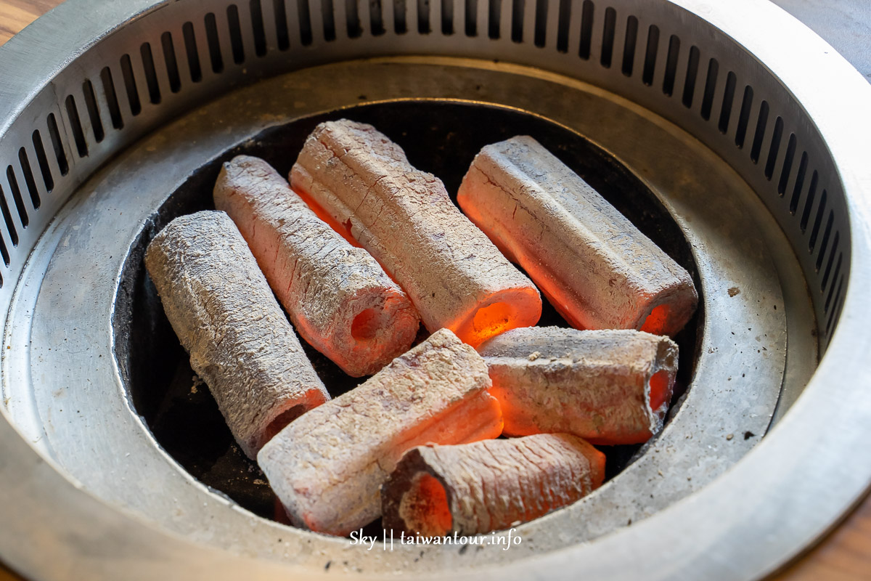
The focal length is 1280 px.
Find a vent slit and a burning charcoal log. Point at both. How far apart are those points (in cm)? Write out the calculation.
Vent slit: at (744, 117), depth ≈ 48.6 cm
Burning charcoal log: at (414, 232), depth ≈ 47.2 cm
Difference across the image ≈ 13.2 cm
Depth difference = 48.6 - 47.2 = 1.4 cm
Distance = √(difference across the image² + depth difference²) = √(13.2² + 1.4²) = 13.3 cm
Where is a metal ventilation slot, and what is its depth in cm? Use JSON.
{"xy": [759, 132], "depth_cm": 48.1}
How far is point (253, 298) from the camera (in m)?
0.461
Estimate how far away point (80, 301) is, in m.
0.455
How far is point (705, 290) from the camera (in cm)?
45.5
